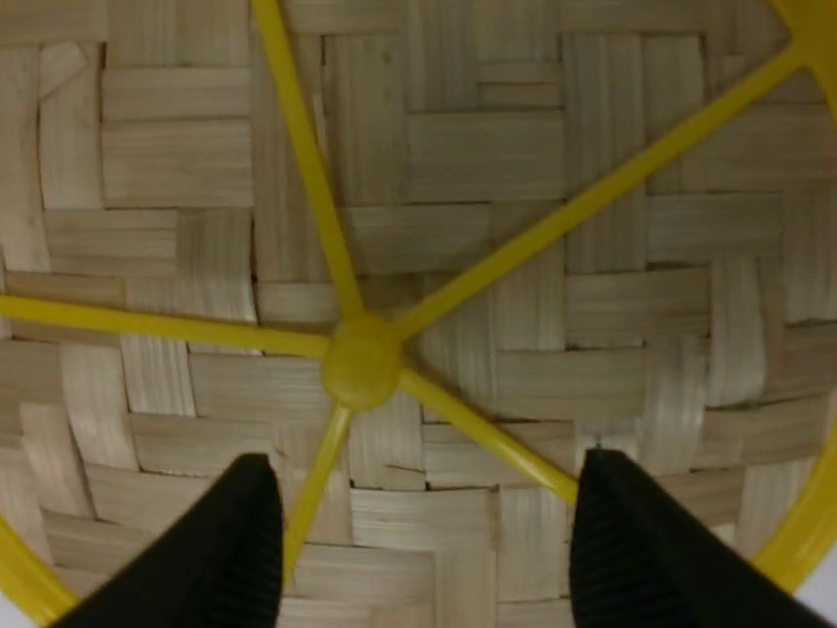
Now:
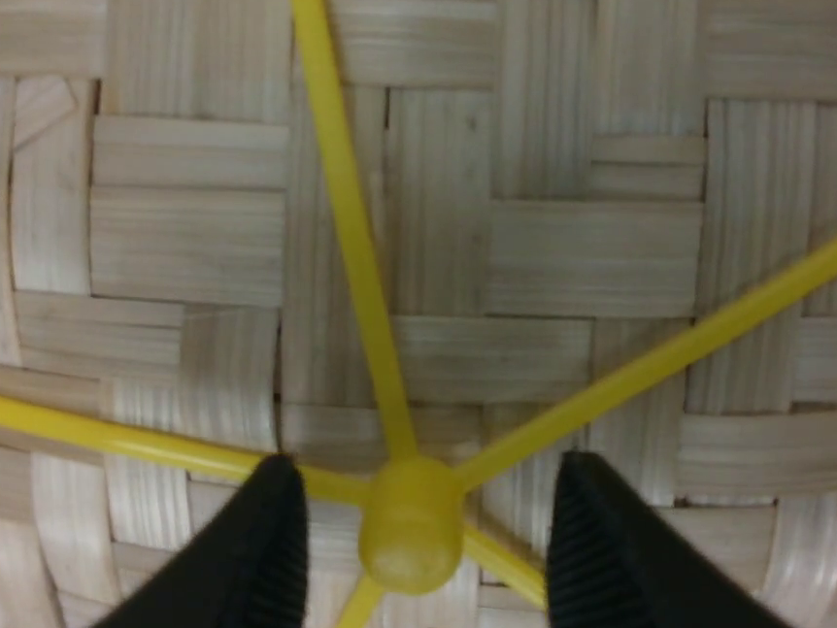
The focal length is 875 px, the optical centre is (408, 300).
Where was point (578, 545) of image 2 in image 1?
on the gripper
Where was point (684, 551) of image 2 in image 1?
on the gripper
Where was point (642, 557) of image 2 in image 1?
on the gripper
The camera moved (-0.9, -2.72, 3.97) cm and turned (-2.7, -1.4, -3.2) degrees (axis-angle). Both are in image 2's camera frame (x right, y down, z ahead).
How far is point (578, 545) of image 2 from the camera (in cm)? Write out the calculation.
Match in image 1: it moves with the camera, so can't triangulate
Depth ≈ 10.2 cm
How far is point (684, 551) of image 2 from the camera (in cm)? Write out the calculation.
Match in image 1: it moves with the camera, so can't triangulate
Depth ≈ 9.0 cm
